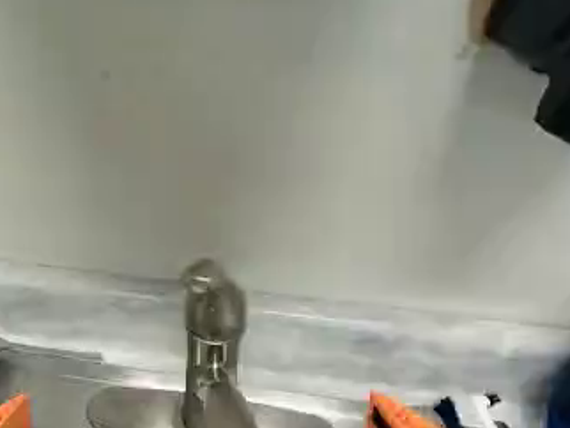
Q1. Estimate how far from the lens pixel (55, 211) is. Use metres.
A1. 0.387 m

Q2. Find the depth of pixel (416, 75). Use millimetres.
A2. 333 mm

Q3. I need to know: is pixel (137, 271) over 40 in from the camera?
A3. nope

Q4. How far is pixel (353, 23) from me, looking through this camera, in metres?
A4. 0.314 m

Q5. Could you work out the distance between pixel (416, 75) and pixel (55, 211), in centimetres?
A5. 32.2 cm

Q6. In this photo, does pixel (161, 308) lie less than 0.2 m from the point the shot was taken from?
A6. nope

